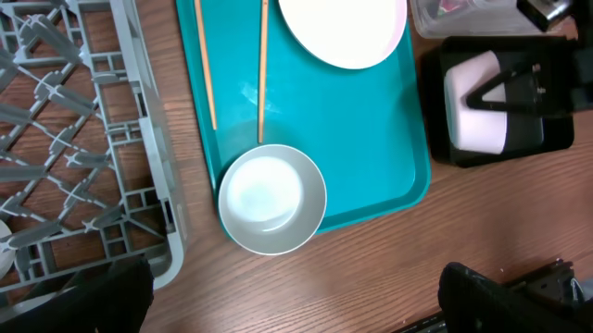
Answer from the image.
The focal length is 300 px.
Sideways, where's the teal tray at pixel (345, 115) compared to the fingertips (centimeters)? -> right 6.4 cm
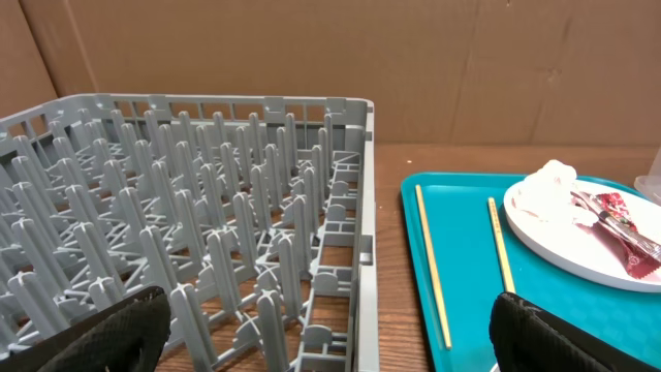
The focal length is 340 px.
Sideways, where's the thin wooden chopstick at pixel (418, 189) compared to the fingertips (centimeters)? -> right 11.6 cm
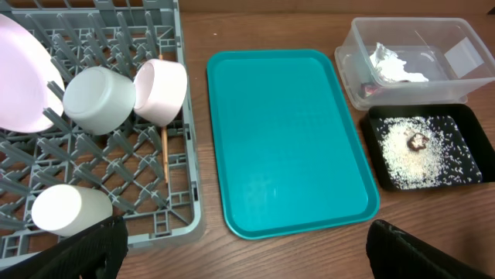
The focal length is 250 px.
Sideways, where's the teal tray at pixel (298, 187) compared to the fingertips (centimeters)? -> right 9.6 cm
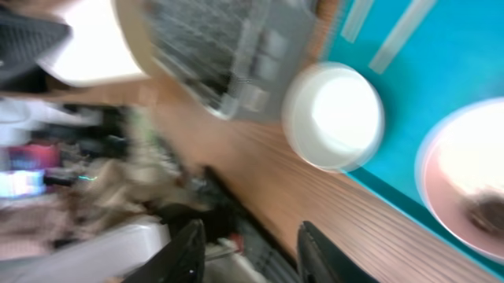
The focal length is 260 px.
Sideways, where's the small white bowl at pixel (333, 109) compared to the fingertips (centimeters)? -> right 10.7 cm
